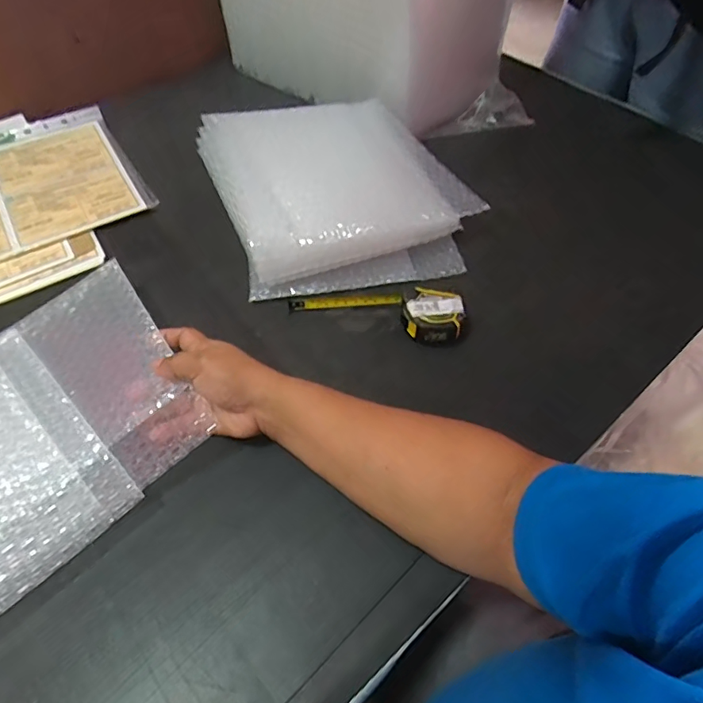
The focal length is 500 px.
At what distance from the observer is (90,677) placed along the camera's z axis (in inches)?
13.23

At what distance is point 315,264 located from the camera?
513mm

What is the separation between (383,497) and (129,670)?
206 millimetres

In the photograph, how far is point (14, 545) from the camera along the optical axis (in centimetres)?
35.6

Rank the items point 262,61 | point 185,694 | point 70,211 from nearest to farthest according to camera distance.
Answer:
1. point 185,694
2. point 70,211
3. point 262,61

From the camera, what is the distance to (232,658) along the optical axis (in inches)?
13.40

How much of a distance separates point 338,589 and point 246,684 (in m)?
0.083

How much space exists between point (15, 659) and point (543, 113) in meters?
0.747

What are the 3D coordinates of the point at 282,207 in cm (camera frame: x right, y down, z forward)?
(-6.7, -13.8, 48.0)

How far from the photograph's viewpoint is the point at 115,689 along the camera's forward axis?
332mm

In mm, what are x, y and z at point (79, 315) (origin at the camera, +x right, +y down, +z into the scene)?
(-260, -34, 478)

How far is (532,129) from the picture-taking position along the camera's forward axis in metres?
0.644

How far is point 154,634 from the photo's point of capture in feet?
1.142

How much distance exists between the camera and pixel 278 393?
15.45 inches

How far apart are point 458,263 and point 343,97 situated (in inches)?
13.93

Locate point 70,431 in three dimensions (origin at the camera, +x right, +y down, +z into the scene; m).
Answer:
(-0.234, 0.066, 0.416)

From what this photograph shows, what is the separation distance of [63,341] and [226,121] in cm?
30.2

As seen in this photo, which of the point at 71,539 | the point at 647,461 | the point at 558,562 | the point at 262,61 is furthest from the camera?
the point at 262,61

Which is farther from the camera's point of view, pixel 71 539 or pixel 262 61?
pixel 262 61

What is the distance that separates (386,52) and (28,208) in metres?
0.480

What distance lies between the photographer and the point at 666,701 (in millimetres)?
186

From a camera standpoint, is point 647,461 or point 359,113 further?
point 359,113

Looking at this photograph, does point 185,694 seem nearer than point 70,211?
Yes
